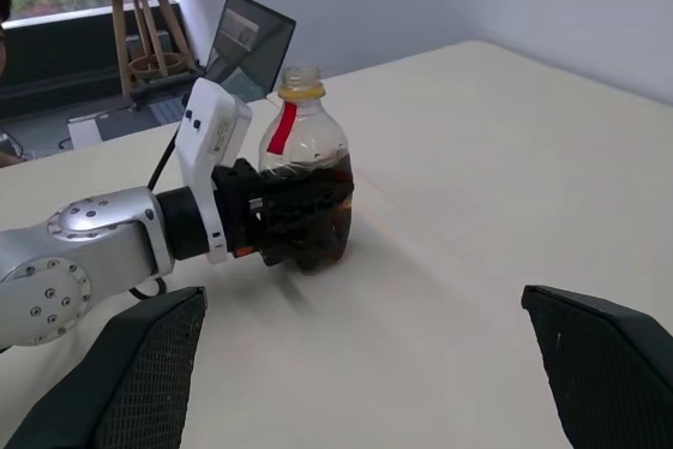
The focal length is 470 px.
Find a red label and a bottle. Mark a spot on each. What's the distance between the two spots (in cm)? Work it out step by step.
Red label: pixel (282, 133), depth ≈ 32.9 cm
Bottle: pixel (304, 145), depth ≈ 32.8 cm
Difference in the image plane ≈ 1.7 cm
Depth difference = 32.9 − 32.8 = 0.1 cm
Distance = √(difference in the image plane² + depth difference²) = √(1.7² + 0.1²) = 1.7 cm
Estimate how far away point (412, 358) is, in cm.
30.9
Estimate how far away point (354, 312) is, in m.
0.345
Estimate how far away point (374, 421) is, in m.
0.276
